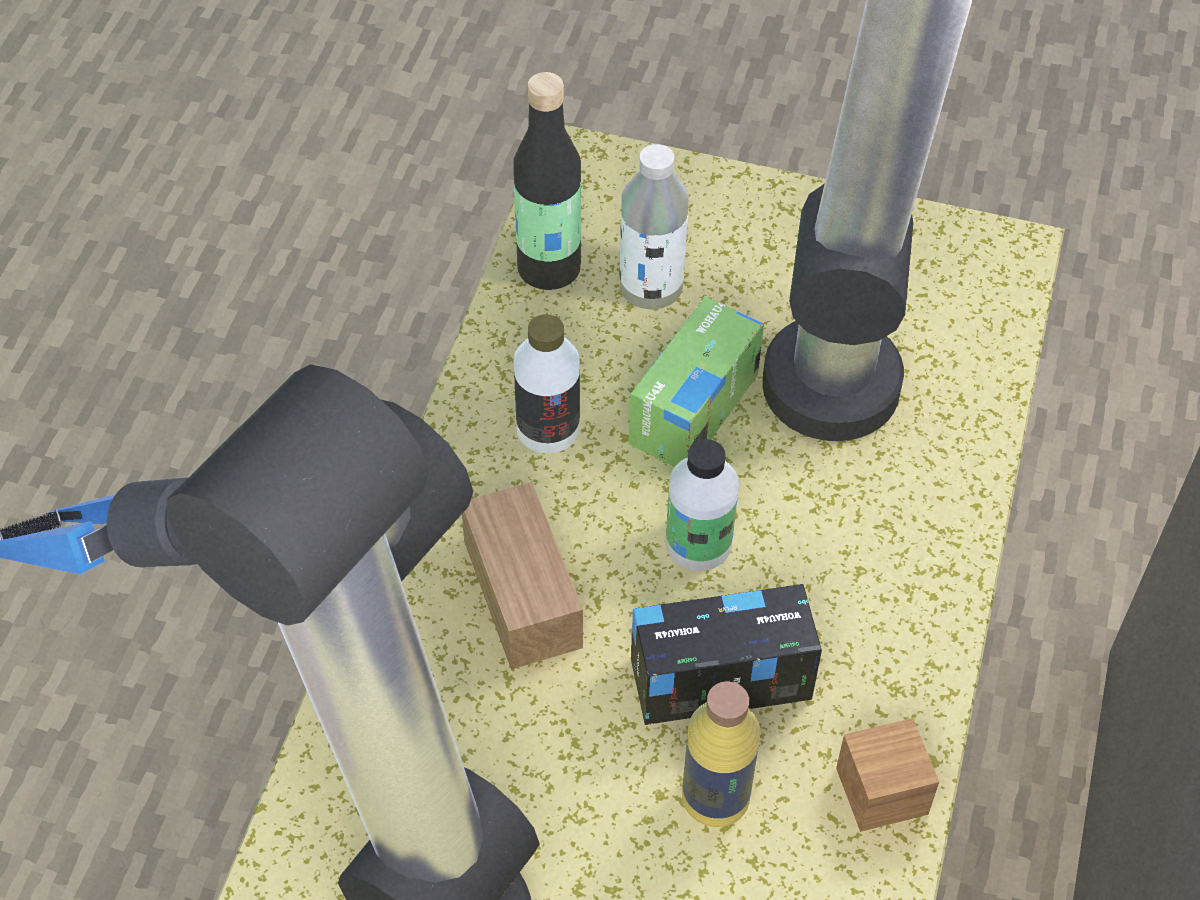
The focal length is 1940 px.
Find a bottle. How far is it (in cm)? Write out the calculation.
Pixel: (701, 507)
Edges: (668, 502), (735, 507)
Span in the image = √((735 - 668)² + (507 - 502)²) = 67 px
Real span ≈ 5.4 cm
Depth = focal length × real span / span in the image = 1940 × 5.4 / 67 = 156.4 cm
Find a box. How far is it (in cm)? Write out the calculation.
Pixel: (724, 649)
Edges: (633, 667), (818, 639)
Span in the image = √((818 - 633)² + (667 - 639)²) = 187 px
Real span ≈ 14.6 cm
Depth = focal length × real span / span in the image = 1940 × 14.6 / 187 = 151.5 cm
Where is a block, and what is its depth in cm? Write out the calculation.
Pixel: (522, 576)
Edges: (493, 493), (553, 656)
Span in the image = √((553 - 493)² + (656 - 493)²) = 174 px
Real span ≈ 14.4 cm
Depth = focal length × real span / span in the image = 1940 × 14.4 / 174 = 160.6 cm
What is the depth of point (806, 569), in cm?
163.1
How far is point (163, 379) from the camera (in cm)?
266.8
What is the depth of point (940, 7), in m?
1.338
